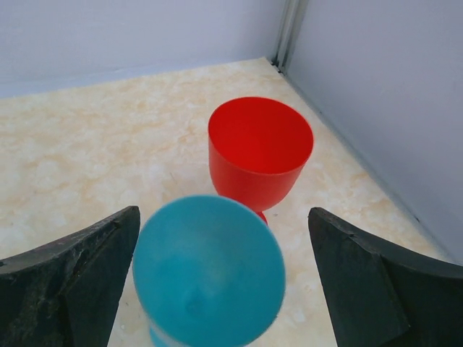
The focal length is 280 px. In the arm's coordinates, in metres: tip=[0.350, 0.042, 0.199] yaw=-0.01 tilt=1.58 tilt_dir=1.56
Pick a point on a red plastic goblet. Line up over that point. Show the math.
Red plastic goblet: at (260, 156)
Going straight down, the gripper lands at: (220, 247)
Offset right in the picture ~ 0.039 m
Offset up in the picture ~ 0.112 m
Picture right, in the arm's axes = (cos(yaw), sin(yaw)) = (cos(-0.01), sin(-0.01)) = (1.000, -0.010)
Picture up, in the arm's axes = (-sin(yaw), cos(yaw)) = (0.010, 1.000)
Move = offset right * picture right + offset up * picture up = 0.039 * (1.000, -0.010) + 0.112 * (0.010, 1.000) = (0.040, 0.112) m
Target = tip + move = (0.350, 0.042) + (0.040, 0.112) = (0.390, 0.154) m
Length of the move = sqrt(0.040**2 + 0.112**2) = 0.119 m
Lined up to begin with (within 0.02 m)? 0.119 >= 0.02, so no
